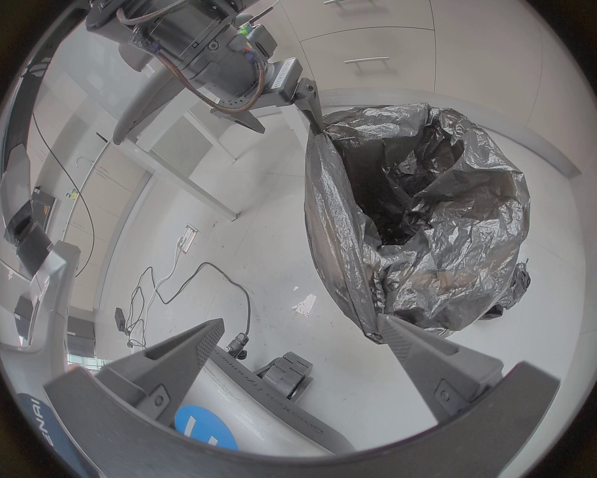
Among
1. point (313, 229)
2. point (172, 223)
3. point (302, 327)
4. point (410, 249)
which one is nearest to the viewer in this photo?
point (410, 249)

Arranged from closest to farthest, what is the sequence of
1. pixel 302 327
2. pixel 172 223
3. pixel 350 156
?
pixel 350 156 → pixel 302 327 → pixel 172 223

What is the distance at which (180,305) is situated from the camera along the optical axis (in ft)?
1.705

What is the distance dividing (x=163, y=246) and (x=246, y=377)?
903 millimetres

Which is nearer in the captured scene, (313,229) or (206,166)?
(313,229)

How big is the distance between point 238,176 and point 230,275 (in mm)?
428

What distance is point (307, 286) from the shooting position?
0.369 meters

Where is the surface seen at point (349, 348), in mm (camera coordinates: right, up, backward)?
(106, -225, -285)

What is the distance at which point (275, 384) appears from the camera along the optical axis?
0.648 feet

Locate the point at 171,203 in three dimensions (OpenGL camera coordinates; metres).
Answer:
(-0.840, 0.231, -0.890)

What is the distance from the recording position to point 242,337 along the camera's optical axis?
0.284m

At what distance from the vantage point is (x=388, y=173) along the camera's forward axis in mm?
178

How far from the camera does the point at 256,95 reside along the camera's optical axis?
0.104 metres

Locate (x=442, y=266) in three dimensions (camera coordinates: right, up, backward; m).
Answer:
(0.096, -0.019, -0.084)

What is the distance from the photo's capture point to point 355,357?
27.3 centimetres

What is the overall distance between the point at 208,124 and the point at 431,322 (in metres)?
1.340

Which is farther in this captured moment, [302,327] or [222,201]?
[222,201]

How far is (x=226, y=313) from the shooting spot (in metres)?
0.427

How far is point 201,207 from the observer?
0.694 meters

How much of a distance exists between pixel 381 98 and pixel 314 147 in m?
0.683

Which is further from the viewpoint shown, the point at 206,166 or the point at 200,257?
the point at 206,166

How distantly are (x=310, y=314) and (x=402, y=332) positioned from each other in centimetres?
30.4

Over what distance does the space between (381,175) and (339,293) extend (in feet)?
0.527
